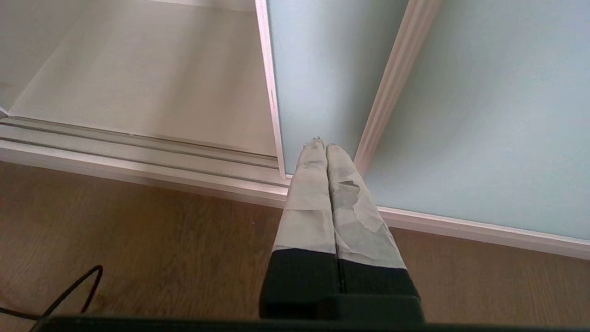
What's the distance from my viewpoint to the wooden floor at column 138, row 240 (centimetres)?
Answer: Looking through the camera, the wooden floor at column 138, row 240 is about 72.2 cm away.
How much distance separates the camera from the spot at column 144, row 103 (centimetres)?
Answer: From the lens, the spot at column 144, row 103 is about 80.2 cm away.
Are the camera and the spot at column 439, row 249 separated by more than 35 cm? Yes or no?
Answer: yes
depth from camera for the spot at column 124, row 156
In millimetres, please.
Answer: The camera sees the spot at column 124, row 156 at a depth of 744 mm.
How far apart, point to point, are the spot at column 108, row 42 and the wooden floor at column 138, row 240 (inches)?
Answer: As the crow flies, the spot at column 108, row 42 to the wooden floor at column 138, row 240 is 24.3 in.
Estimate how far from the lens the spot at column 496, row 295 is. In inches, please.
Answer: From the lens, the spot at column 496, row 295 is about 26.6 in away.
